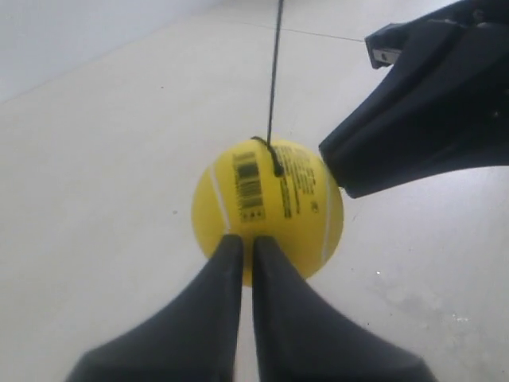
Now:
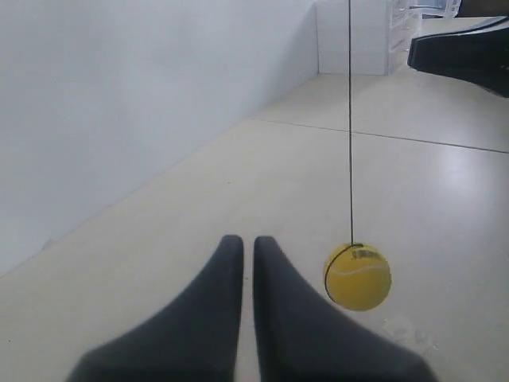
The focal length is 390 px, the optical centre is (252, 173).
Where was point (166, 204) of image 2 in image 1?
[68, 113]
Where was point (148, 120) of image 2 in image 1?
out of view
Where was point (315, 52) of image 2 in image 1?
out of view
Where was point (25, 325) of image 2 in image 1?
out of view
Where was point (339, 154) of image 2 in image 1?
[308, 59]
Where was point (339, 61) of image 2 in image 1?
out of view
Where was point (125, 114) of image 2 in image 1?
out of view
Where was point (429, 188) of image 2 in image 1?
hidden
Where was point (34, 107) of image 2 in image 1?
out of view
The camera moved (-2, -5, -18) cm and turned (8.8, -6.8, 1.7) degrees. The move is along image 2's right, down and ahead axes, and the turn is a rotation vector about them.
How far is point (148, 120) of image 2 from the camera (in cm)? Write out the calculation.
Match in image 1: out of view, so can't triangulate
Depth ≈ 78.5 cm
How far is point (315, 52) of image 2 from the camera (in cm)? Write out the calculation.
Match in image 1: out of view, so can't triangulate
Depth ≈ 124.9 cm
